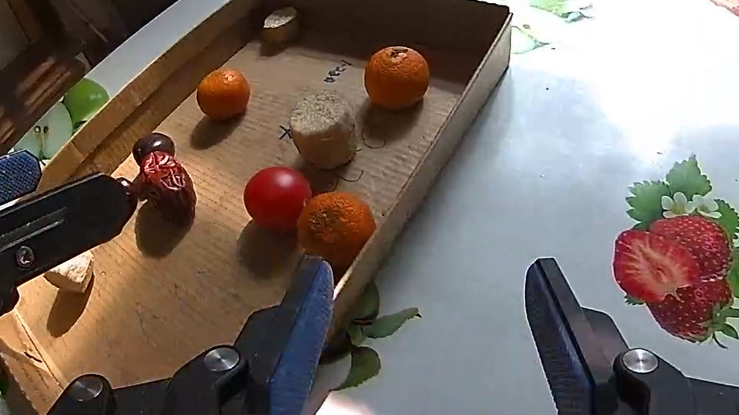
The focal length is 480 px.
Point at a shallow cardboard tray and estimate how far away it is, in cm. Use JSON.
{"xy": [168, 295], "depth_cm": 19.3}
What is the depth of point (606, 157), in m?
0.223
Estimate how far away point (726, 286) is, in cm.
16.6
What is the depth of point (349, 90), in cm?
27.8
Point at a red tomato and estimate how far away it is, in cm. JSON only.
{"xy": [276, 194], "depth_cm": 19.8}
